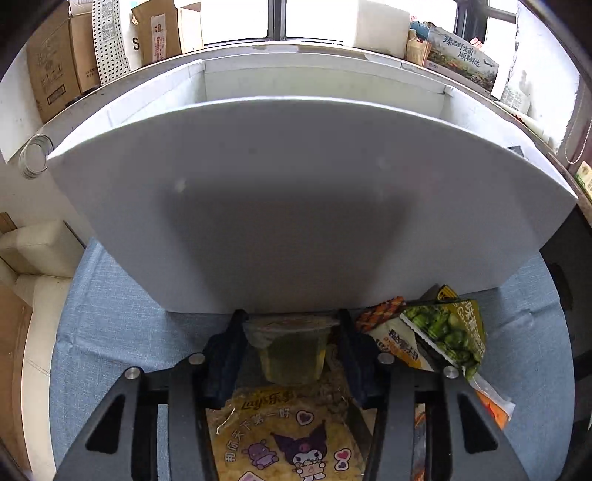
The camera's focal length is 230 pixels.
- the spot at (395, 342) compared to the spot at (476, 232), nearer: The spot at (476, 232)
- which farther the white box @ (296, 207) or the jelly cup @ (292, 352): The jelly cup
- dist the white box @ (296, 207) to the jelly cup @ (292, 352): 7 centimeters
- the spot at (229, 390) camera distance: 7 centimeters
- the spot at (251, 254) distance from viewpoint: 8 centimeters
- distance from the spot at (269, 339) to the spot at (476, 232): 11 centimeters
